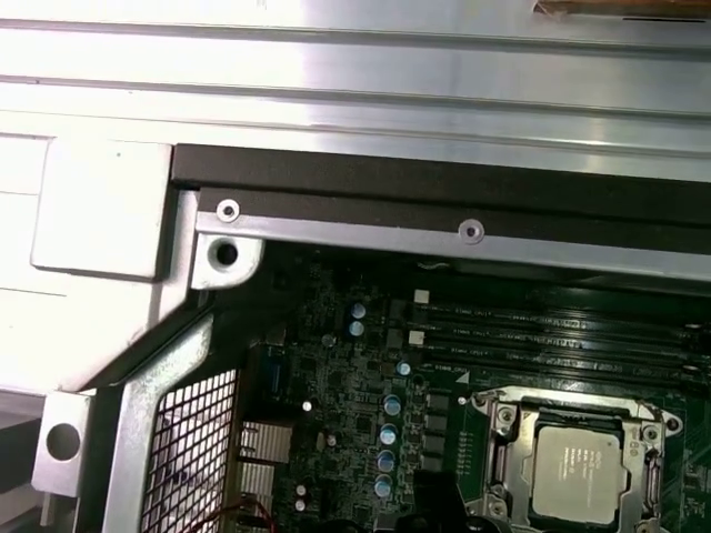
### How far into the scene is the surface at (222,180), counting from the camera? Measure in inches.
3.5 in

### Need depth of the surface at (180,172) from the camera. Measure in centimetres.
8.9 cm

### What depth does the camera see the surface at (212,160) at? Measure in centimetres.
8.8 cm

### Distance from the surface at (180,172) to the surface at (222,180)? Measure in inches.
0.4 in

